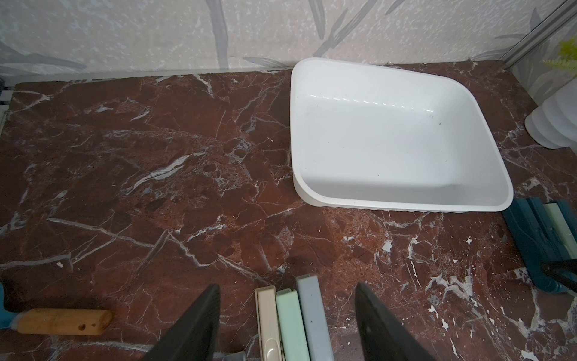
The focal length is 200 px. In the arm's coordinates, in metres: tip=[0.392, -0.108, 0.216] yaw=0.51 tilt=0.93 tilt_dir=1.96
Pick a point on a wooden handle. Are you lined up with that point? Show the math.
Wooden handle: at (49, 325)
Going straight down, the gripper lands at: (265, 286)
Gap right in the picture ≈ -0.226 m
Gap up in the picture ≈ -0.033 m
Picture right, in the arm's axes = (cos(yaw), sin(yaw)) = (cos(0.51), sin(0.51)) = (0.873, 0.488)
Picture up, in the arm's axes = (-sin(yaw), cos(yaw)) = (-0.488, 0.873)
Move = gap right × picture right + gap up × picture up = -0.226 × (0.873, 0.488) + (-0.033) × (-0.488, 0.873) = (-0.181, -0.139) m
New position = tip + move = (0.392, -0.108) + (-0.181, -0.139) = (0.211, -0.247) m
Distance to move = √((-0.181)² + (-0.139)²) = 0.228 m
Lined up (within 0.02 m)? 0.228 ≥ 0.02, so no
